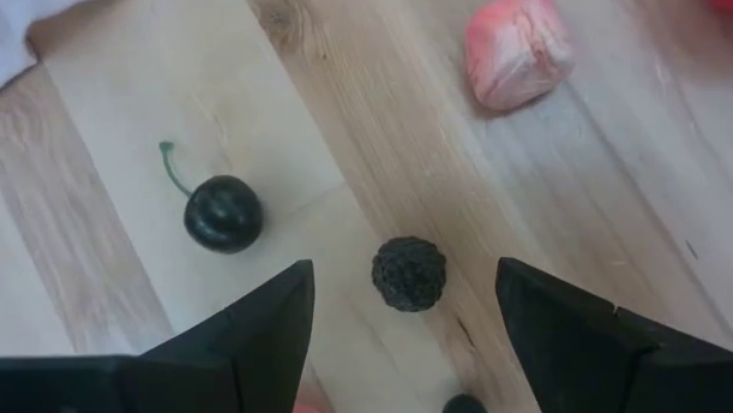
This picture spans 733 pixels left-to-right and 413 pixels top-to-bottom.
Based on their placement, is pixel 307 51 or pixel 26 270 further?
pixel 26 270

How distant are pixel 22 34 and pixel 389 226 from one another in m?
0.167

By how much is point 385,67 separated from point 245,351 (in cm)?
10.2

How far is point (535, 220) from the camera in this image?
0.397 ft

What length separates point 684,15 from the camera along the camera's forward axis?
11.2cm

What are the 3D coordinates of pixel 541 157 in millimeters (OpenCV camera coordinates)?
(55, -15, 121)

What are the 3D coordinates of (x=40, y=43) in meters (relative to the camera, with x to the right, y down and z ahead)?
(-0.134, -0.067, 0.159)

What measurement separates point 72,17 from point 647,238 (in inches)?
8.82

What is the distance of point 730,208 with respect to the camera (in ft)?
0.362

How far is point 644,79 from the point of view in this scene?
11.5 cm

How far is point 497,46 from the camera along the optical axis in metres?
0.103

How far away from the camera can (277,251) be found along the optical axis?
0.455ft

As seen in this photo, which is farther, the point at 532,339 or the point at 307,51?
the point at 307,51

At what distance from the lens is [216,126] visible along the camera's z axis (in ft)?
0.471

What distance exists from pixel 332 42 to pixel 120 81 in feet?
0.286

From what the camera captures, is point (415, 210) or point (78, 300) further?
point (78, 300)

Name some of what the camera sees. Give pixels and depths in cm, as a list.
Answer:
- small dark blackberry (409, 274): 11.7 cm
- dark cherry (224, 213): 12.4 cm

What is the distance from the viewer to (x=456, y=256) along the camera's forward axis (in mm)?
126
